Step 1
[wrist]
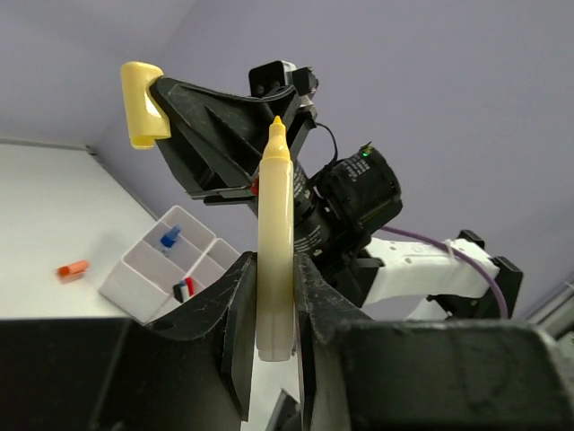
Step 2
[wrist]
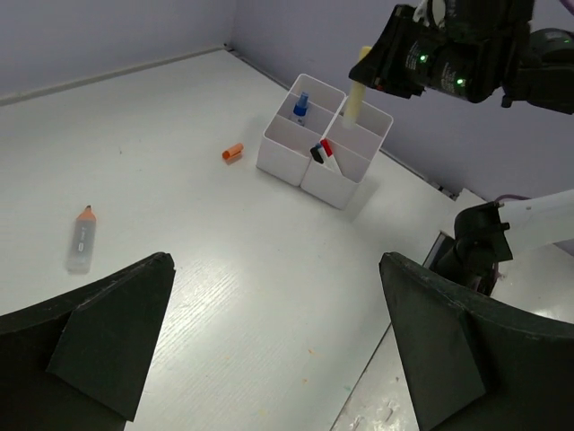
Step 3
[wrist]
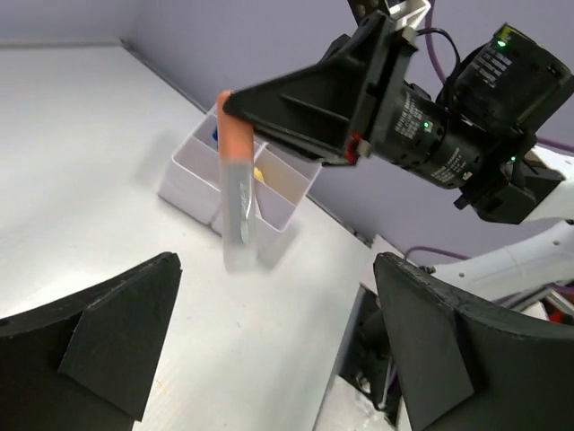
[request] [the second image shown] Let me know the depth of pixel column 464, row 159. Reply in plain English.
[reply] The distance from the camera to pixel column 464, row 159 comes out to 76.7 centimeters.
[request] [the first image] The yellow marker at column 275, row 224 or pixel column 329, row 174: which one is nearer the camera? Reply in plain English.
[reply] Of the yellow marker at column 275, row 224 and pixel column 329, row 174, the lower depth value goes to the yellow marker at column 275, row 224.
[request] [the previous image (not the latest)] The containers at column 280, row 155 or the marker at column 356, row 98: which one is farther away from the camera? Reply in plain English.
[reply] Out of the containers at column 280, row 155 and the marker at column 356, row 98, the one further from the camera is the containers.
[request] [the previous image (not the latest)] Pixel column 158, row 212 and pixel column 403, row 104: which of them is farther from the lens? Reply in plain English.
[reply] Between pixel column 403, row 104 and pixel column 158, row 212, the one that lies farther from the camera is pixel column 403, row 104.
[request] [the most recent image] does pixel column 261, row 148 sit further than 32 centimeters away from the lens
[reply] yes
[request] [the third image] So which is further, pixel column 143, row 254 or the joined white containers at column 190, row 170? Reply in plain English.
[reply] Of pixel column 143, row 254 and the joined white containers at column 190, row 170, the one sitting further away is the joined white containers at column 190, row 170.
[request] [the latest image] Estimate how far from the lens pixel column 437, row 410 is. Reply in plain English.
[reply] The distance from the camera to pixel column 437, row 410 comes out to 8.8 centimeters.
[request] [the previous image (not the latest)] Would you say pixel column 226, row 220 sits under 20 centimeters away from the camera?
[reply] no
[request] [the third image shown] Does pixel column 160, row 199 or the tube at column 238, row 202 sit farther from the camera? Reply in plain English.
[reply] As for pixel column 160, row 199 and the tube at column 238, row 202, the farther away is pixel column 160, row 199.
